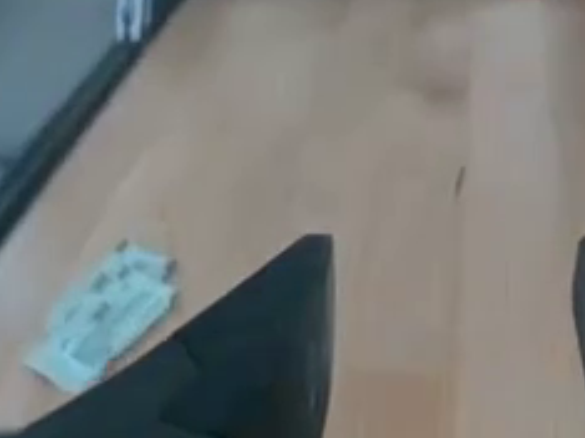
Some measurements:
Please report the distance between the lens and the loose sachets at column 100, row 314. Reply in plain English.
It's roughly 375 millimetres from the lens.
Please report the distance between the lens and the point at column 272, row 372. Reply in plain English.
It's roughly 71 millimetres from the lens.
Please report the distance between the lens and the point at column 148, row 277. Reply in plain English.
It's roughly 391 millimetres from the lens.
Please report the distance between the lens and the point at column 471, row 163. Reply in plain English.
It's roughly 426 millimetres from the lens.
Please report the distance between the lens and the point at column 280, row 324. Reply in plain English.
It's roughly 80 millimetres from the lens.
